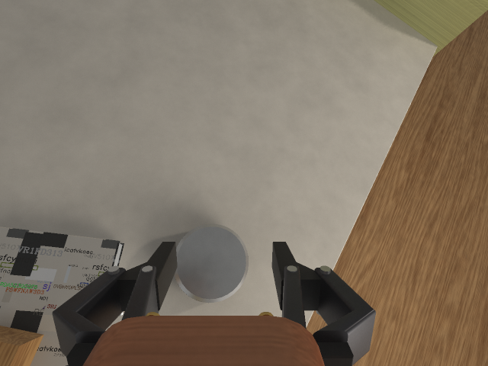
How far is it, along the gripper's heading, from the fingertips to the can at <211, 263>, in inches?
4.9 inches
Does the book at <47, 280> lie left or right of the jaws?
Left
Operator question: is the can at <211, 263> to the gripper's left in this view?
Yes
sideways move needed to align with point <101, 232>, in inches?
Left by 6.1 inches
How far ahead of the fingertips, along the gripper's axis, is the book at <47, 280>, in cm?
9.2 centimeters
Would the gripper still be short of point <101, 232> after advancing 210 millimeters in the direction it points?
No
